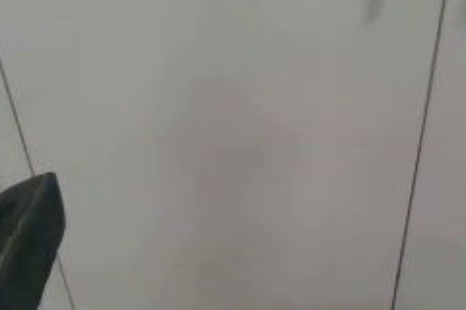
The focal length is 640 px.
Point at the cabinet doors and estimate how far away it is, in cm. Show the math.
Position in the image: (220, 78)
Opposite edges: (16, 93), (424, 93)
Apparent size = 424 − 16 = 408 px
Actual size ≈ 38.8 cm
Distance = focal length × actual size / apparent size = 640 × 38.8 / 408 = 60.9 cm
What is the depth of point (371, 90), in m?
0.604
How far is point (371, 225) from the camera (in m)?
0.717
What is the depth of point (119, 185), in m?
0.676
